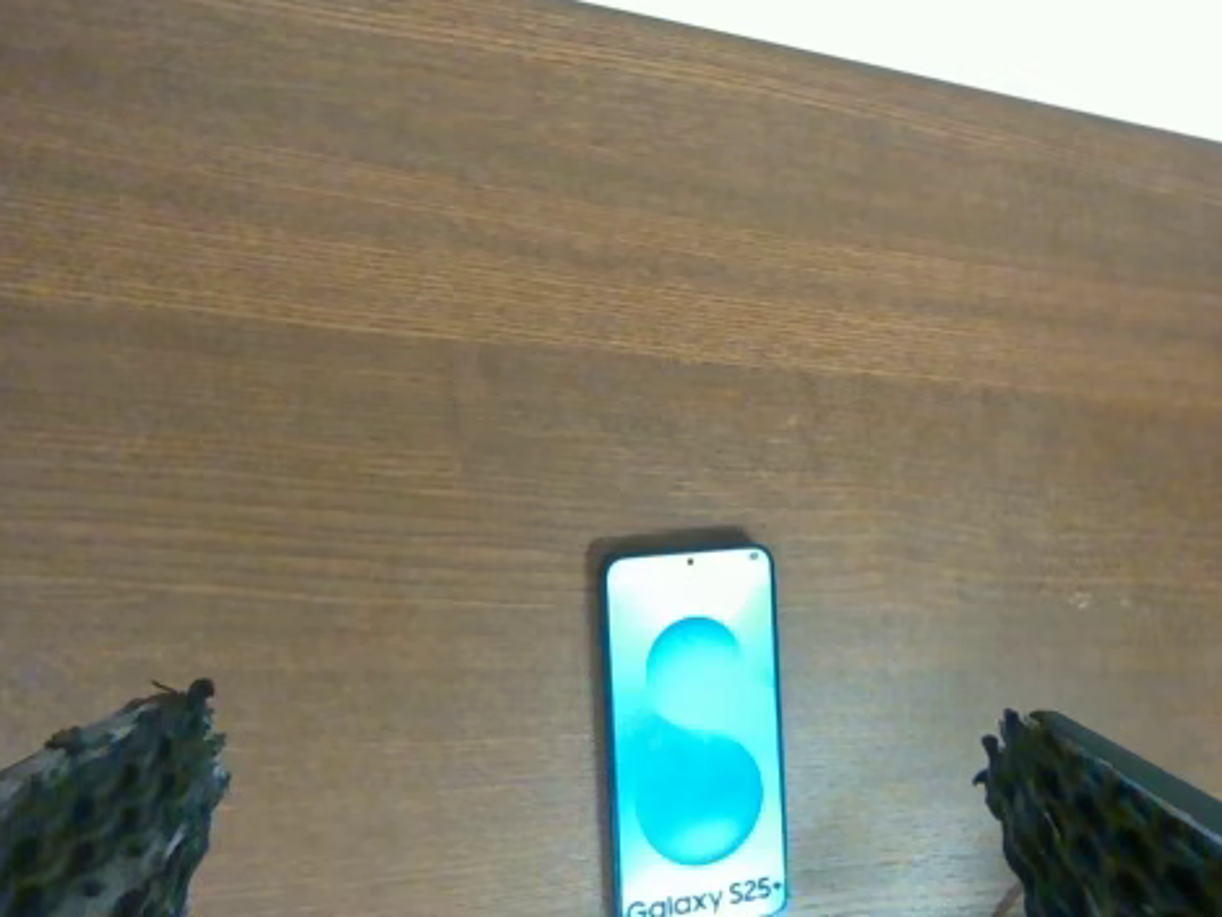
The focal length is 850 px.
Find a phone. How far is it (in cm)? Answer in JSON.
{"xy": [691, 595], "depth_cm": 35.0}
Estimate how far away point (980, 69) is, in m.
0.401
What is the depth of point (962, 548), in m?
0.402
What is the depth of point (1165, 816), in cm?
7.3
